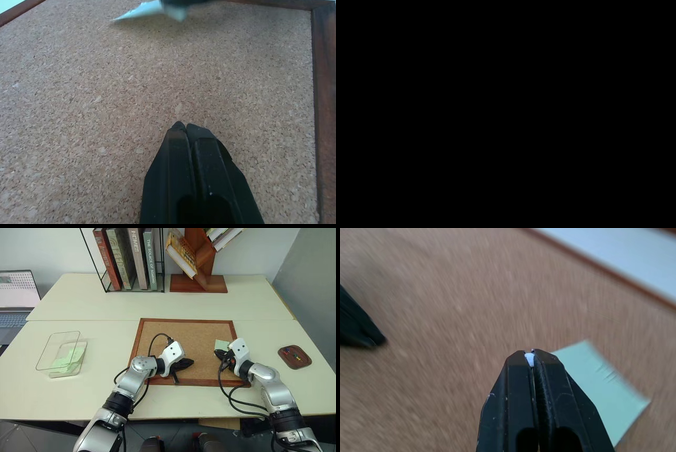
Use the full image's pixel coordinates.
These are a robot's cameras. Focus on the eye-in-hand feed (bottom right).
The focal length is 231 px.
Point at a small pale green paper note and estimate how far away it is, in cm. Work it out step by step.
Pixel: (601, 390)
Edges: (578, 342), (632, 423)
Apparent span = sqrt((632 - 578)^2 + (423 - 342)^2) = 97 px
Physical span: about 5.9 cm
Depth = focal length * physical span / apparent span = 231 * 5.9 / 97 = 14.1 cm
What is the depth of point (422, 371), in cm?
12.7
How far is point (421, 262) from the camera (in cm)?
19.7
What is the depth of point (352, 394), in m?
0.11
